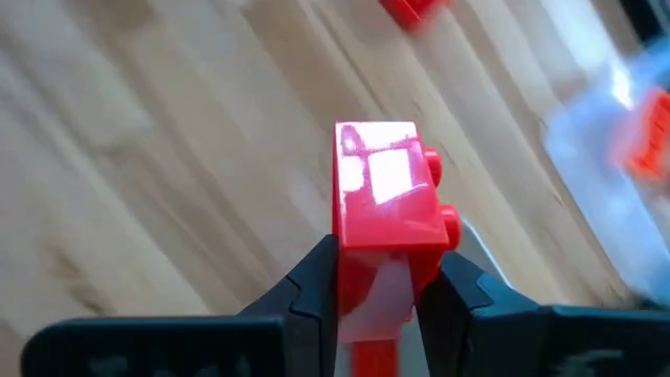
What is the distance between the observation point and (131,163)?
215 mm

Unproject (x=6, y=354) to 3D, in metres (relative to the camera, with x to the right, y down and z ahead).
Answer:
(-0.201, 0.099, 0.203)

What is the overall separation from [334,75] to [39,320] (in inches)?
9.63

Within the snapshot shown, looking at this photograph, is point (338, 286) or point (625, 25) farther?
point (625, 25)

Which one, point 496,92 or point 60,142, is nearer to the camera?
point 60,142

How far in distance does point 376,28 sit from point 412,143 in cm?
19.0

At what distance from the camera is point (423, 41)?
25.4 centimetres

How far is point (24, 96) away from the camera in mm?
202

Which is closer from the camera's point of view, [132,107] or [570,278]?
[132,107]

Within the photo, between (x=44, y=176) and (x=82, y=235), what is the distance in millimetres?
42

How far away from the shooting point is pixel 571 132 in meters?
0.283

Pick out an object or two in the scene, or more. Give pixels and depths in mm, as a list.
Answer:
- red block [386,189]: 80 mm

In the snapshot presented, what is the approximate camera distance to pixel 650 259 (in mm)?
303

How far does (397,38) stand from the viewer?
0.820ft

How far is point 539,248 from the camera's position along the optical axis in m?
0.278

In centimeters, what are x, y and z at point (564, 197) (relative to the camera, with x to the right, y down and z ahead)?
(18.9, 0.7, 28.5)

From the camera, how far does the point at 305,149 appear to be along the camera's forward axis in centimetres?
23.8

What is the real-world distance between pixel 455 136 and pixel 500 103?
49 millimetres
